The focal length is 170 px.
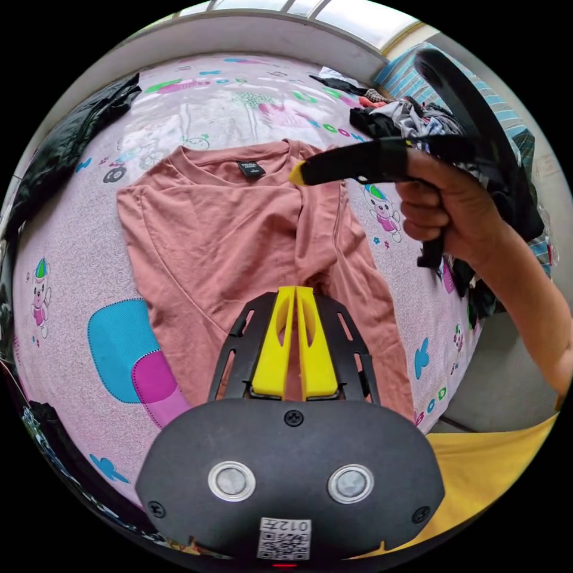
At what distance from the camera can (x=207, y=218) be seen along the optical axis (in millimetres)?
179

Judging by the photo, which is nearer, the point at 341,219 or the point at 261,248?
the point at 261,248

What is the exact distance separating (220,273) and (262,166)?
17.6 cm

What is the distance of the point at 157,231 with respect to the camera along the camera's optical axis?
0.16 m

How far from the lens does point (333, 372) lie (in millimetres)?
68

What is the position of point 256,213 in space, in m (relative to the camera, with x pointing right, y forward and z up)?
(-0.041, 0.192, 0.098)

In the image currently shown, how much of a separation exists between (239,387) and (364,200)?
1.174ft

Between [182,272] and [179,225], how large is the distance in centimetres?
6.1

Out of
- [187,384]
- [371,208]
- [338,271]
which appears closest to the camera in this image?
[187,384]

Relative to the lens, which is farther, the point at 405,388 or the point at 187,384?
the point at 405,388

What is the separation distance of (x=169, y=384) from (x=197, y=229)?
0.617 ft

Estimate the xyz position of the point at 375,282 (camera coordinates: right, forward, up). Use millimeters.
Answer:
(139, 248, 16)

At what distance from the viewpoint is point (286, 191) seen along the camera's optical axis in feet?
0.66

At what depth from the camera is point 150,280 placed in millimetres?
147

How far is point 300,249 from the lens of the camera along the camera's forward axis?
0.20m

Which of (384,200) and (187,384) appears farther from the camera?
(384,200)

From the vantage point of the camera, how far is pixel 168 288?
0.15 meters

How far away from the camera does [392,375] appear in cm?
24.3

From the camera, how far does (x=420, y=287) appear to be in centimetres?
31.2

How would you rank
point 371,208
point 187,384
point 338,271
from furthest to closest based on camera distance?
point 371,208, point 338,271, point 187,384

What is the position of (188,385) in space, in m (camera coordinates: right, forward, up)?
(-0.113, 0.151, -0.105)

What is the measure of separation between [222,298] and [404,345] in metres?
0.32

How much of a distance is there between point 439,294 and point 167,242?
0.59 meters
